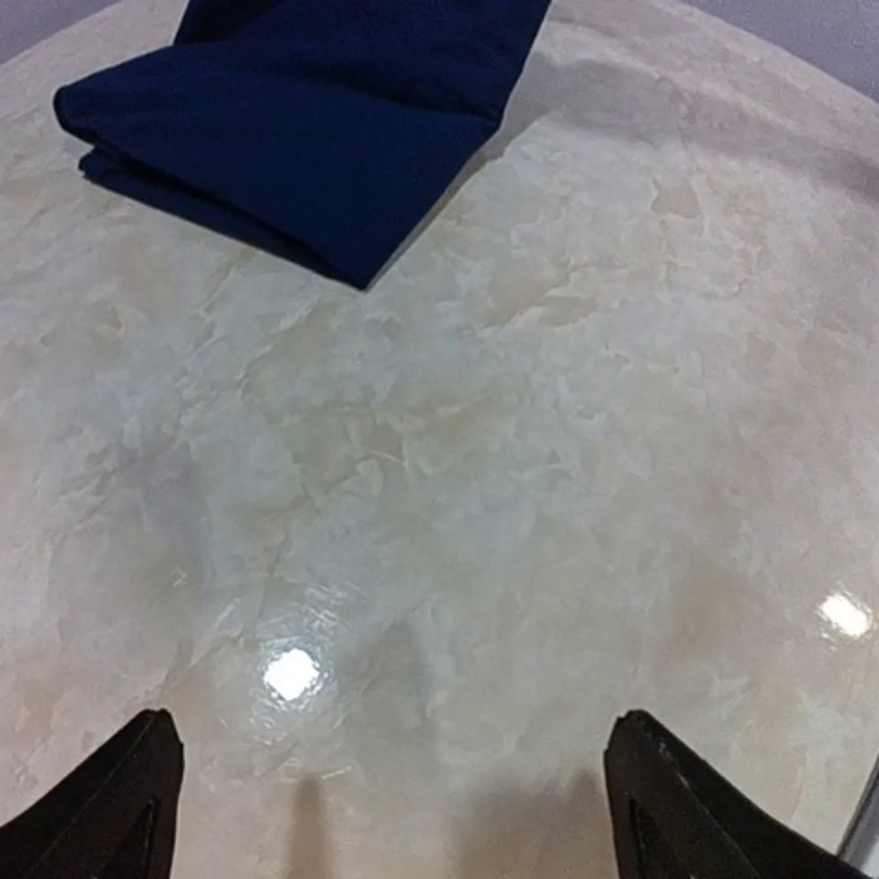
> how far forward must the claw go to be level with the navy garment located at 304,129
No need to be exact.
I'd say 10 in.
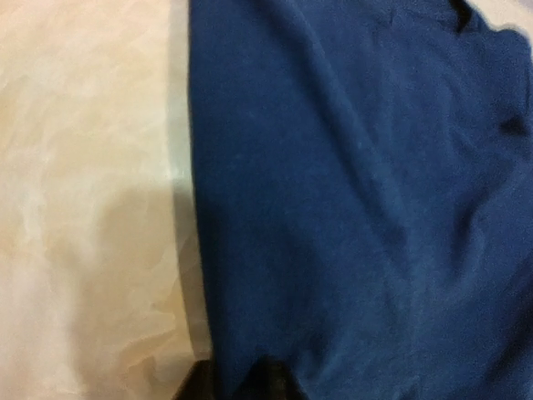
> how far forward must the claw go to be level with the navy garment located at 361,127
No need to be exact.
I'd say 2 in.
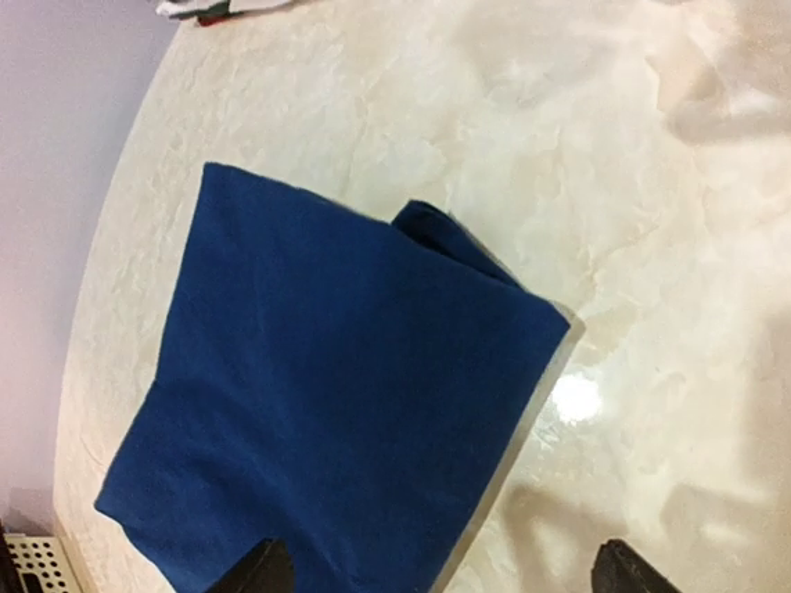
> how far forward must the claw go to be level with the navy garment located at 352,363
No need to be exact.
I'd say 3 in.
